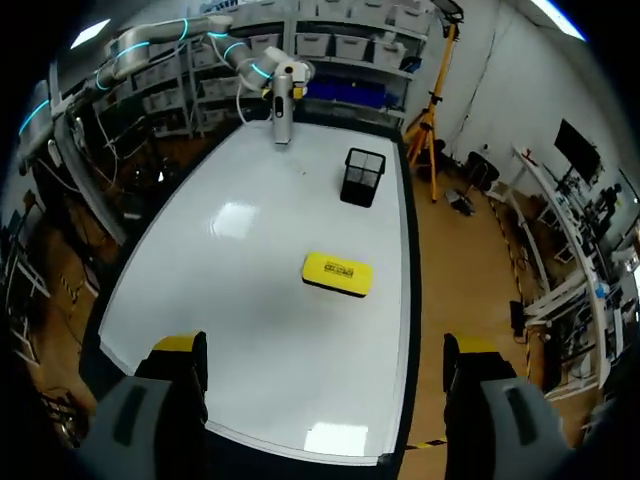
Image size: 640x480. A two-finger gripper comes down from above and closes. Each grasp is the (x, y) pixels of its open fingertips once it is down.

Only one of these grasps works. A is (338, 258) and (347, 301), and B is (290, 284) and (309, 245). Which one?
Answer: A

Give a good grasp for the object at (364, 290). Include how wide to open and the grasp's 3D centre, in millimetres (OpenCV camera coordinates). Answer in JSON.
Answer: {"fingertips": [[334, 255], [340, 303]], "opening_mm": 89, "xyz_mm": [20, 55, 345]}

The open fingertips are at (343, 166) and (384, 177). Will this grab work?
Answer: Yes

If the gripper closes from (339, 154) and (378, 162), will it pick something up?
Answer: No

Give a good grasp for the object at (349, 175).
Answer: [[343, 165], [385, 175]]

